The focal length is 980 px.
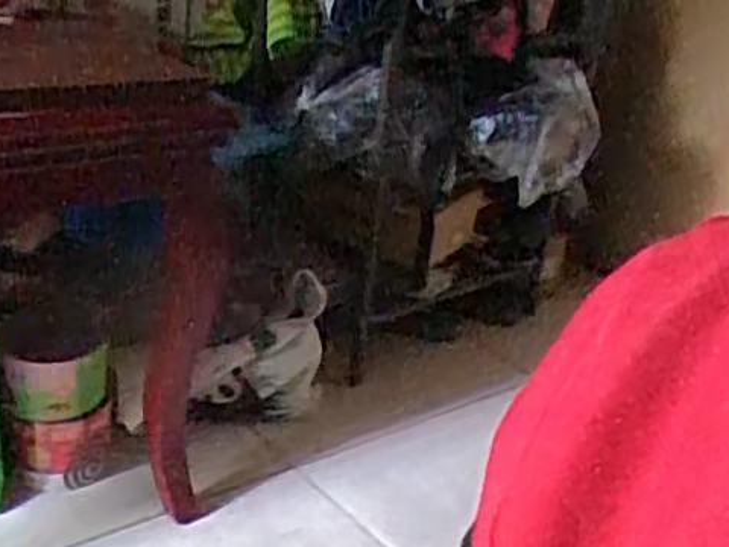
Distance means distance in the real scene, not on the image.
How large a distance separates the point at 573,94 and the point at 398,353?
0.499 m

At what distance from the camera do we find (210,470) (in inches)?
51.37

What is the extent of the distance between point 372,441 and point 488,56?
0.610 meters

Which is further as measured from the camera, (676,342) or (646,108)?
(646,108)

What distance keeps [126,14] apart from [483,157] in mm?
646

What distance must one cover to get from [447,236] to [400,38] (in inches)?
14.88

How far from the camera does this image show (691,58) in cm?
197.5

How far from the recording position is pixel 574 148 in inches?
62.40

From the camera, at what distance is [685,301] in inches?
10.92

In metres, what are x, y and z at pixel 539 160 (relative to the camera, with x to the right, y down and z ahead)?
(0.269, -0.173, 1.518)

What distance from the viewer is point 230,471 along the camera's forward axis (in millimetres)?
1324

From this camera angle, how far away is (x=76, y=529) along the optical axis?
1.193 meters

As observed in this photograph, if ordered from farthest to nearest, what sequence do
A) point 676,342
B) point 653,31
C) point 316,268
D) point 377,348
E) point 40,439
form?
1. point 653,31
2. point 377,348
3. point 316,268
4. point 40,439
5. point 676,342

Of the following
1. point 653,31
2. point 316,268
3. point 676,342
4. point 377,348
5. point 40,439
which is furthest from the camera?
point 653,31

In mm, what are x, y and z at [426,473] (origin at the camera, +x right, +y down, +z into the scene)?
(82, 267, 1318)

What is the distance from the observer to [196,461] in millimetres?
1303

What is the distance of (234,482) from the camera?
1313mm

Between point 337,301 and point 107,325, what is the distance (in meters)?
0.369

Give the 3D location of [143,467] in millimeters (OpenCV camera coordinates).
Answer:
(-290, 254, 1281)

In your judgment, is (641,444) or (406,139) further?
(406,139)

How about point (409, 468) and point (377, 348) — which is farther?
point (377, 348)

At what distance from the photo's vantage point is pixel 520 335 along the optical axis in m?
1.834
